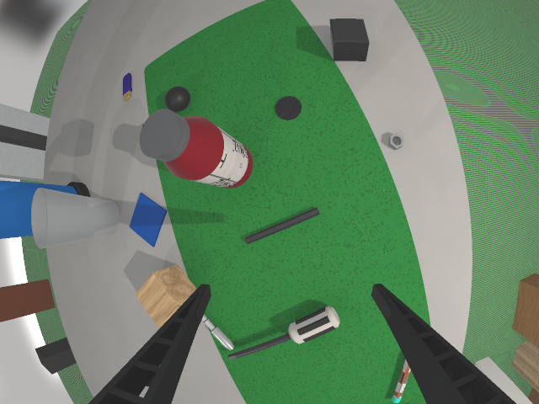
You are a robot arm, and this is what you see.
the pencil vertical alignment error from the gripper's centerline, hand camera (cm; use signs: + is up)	-15.9
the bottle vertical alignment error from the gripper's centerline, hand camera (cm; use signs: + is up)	6.4
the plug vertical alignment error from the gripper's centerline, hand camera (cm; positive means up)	-12.2
